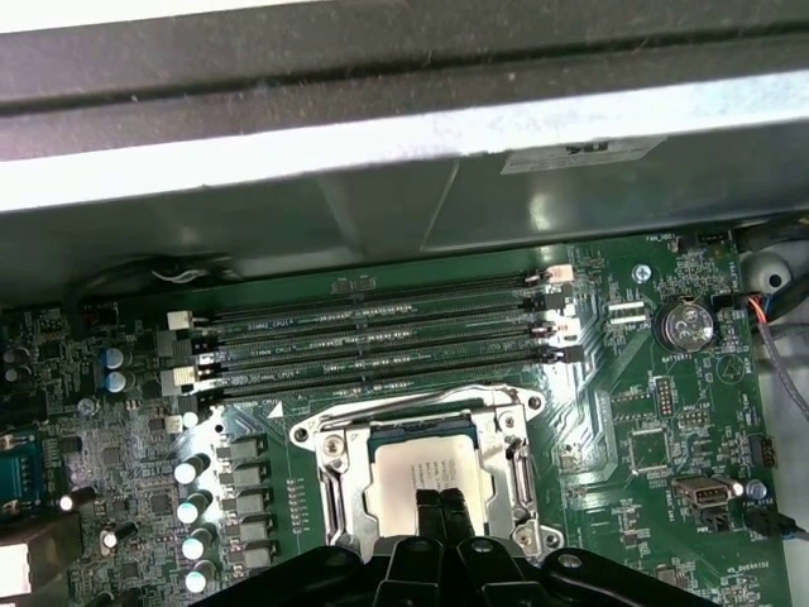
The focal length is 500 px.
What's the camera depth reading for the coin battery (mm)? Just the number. 201
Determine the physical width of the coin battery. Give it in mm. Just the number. 24
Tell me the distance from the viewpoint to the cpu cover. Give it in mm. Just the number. 194
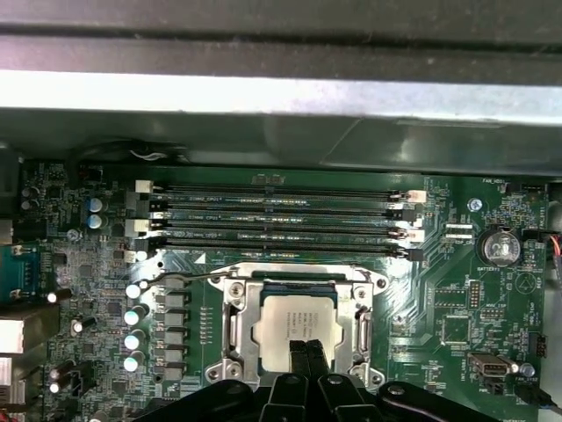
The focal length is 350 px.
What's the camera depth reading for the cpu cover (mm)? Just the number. 192
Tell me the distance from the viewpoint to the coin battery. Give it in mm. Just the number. 193
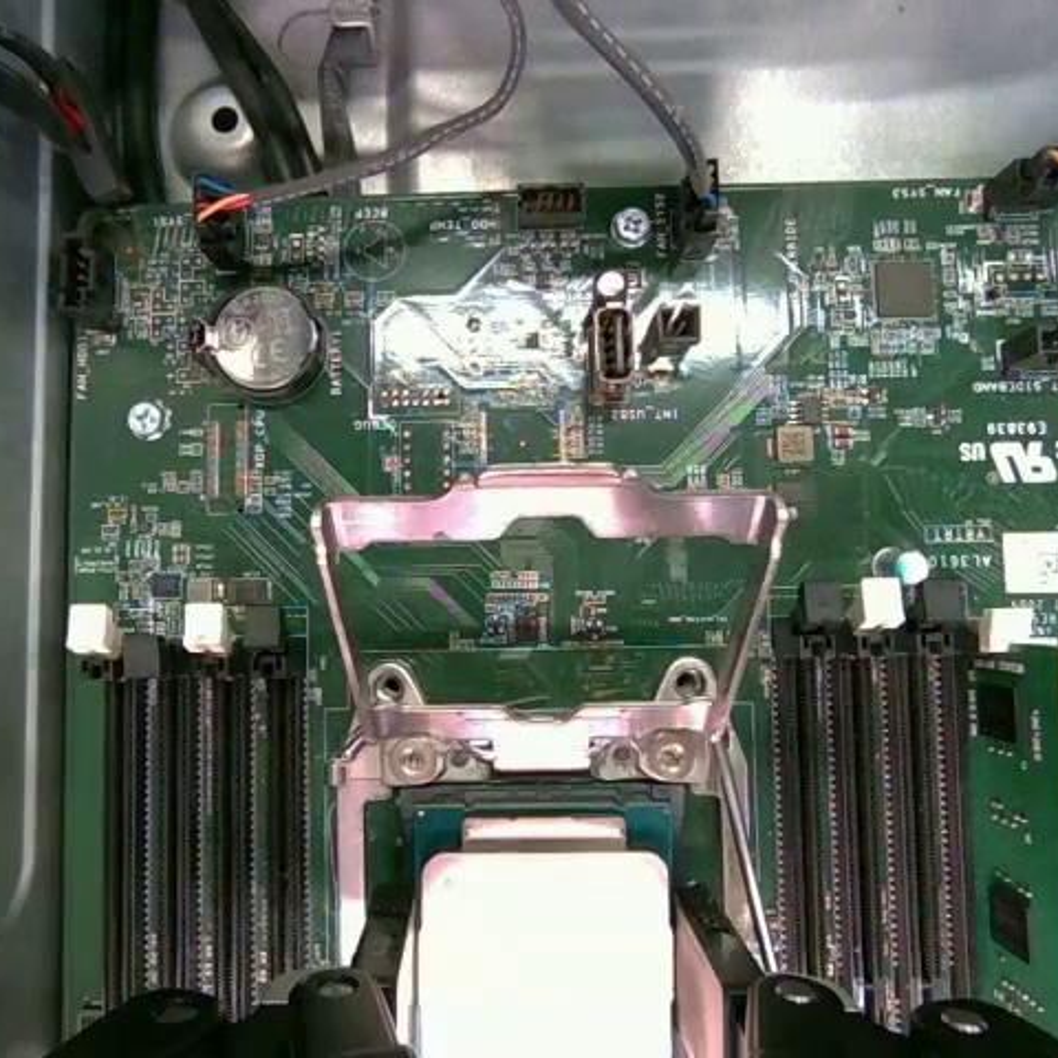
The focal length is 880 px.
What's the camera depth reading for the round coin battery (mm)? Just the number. 163
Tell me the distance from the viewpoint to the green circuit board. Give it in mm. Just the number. 169
